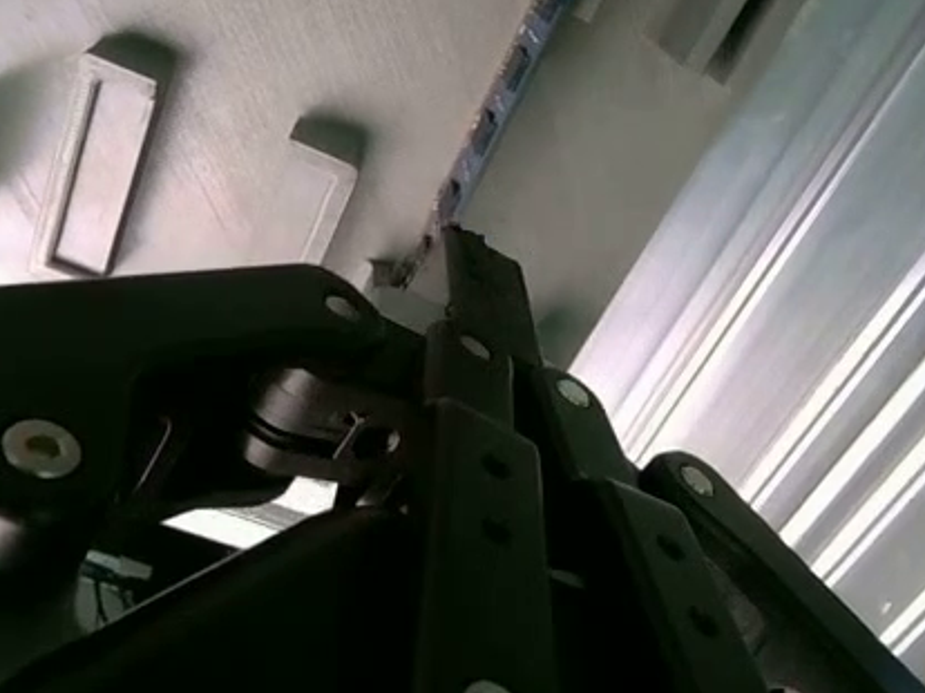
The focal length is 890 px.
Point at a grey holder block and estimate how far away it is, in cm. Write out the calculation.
Location: (124, 74)
Edges: (61, 148), (141, 168)
Span in pixels = √((141 − 61)² + (168 − 148)²) = 82 px
Actual span ≈ 1.8 cm
Distance = focal length × actual span ÷ span in pixels = 890 × 1.8 ÷ 82 = 19.5 cm
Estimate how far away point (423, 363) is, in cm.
12.1
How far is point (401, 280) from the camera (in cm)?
21.8
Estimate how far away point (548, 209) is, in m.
0.21
